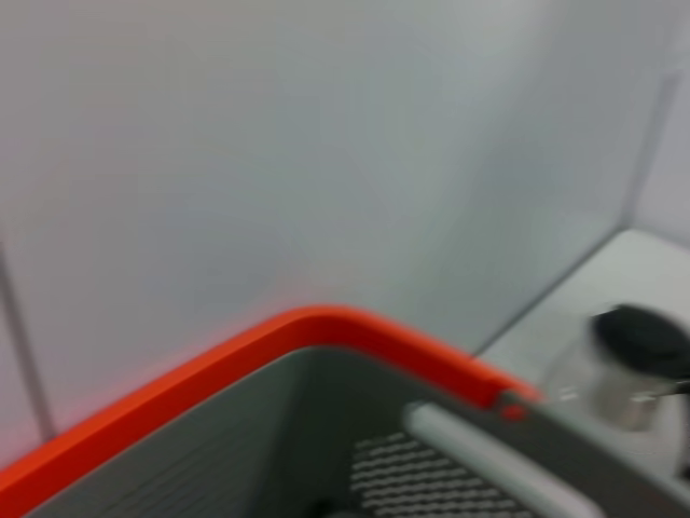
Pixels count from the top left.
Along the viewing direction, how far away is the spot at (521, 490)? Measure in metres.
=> 0.353
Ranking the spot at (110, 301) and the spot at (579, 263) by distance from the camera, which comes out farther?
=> spot at (579, 263)
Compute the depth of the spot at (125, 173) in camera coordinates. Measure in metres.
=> 0.258
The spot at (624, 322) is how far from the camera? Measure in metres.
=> 0.497
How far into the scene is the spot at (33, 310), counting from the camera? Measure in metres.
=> 0.253
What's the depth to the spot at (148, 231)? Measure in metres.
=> 0.278
